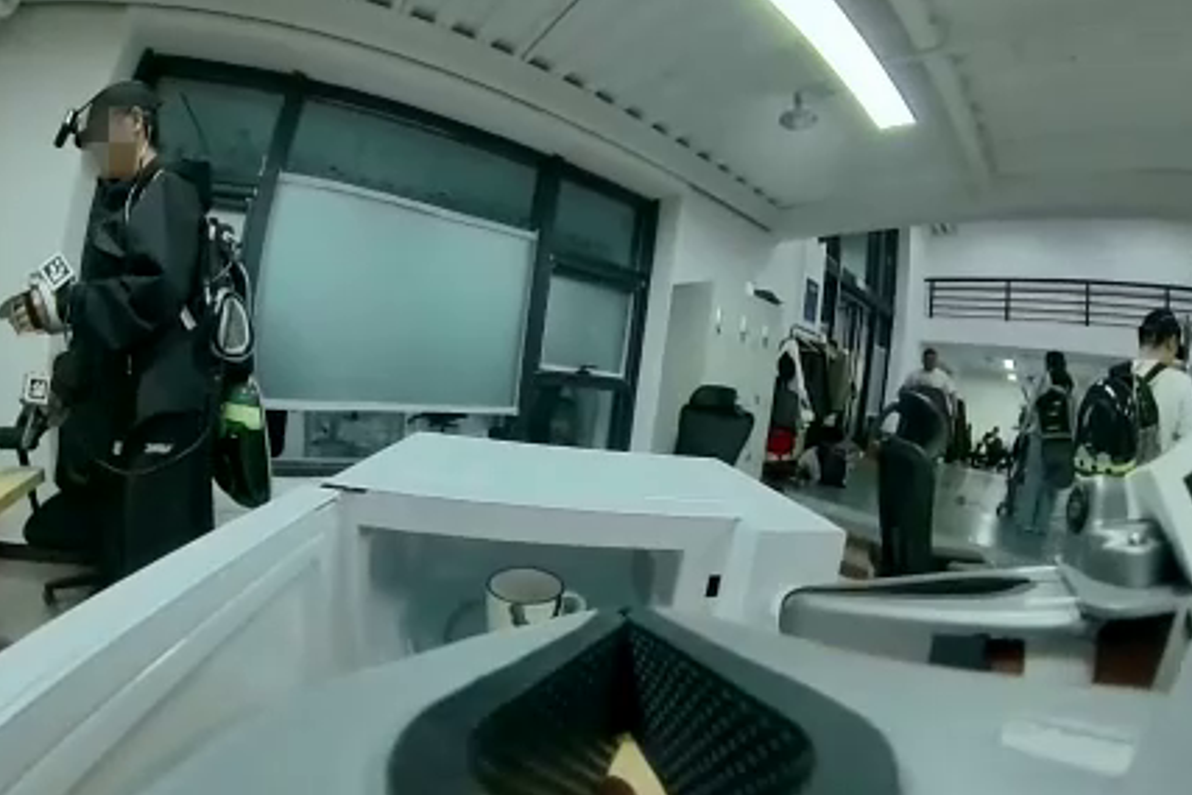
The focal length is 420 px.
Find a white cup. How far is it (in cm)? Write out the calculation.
Location: (523, 595)
Endpoints: (486, 602), (566, 588)
Size in pixels = √((566 − 486)² + (602 − 588)²) = 81 px
Physical size ≈ 7.8 cm
Depth = focal length × physical size ÷ size in pixels = 420 × 7.8 ÷ 81 = 40.4 cm
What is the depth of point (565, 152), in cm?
250.0
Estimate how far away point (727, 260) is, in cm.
319.8
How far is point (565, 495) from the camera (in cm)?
35.8
